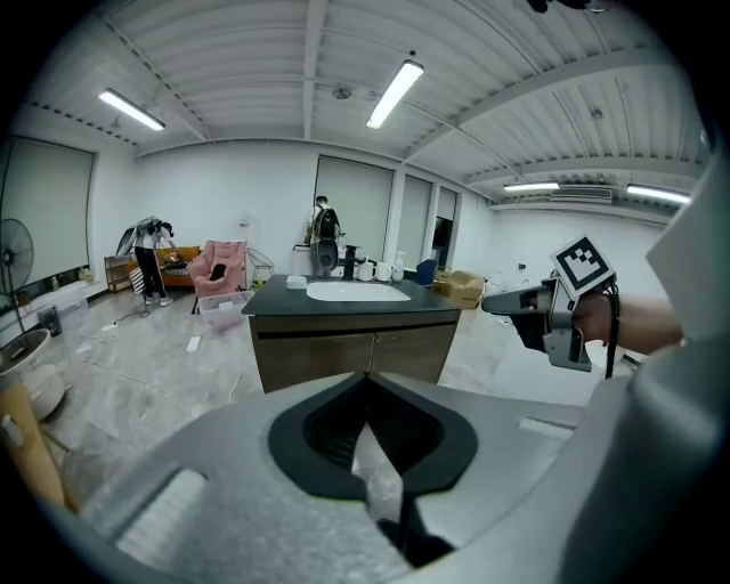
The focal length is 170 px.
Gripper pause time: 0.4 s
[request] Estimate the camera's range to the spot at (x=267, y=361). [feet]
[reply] 1.6
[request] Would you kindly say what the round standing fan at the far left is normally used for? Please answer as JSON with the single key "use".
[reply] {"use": "moving air to cool people or a room"}
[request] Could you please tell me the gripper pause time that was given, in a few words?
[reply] 0.4 s
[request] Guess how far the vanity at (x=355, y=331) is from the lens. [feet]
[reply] 1.8
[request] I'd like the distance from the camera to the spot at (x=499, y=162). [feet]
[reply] 7.7
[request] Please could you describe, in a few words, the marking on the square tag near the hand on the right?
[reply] Black-and-white blocky square pattern
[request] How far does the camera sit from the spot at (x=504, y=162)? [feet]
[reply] 6.5
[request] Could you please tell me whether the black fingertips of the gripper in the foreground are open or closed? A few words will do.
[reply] Closed, tips touching
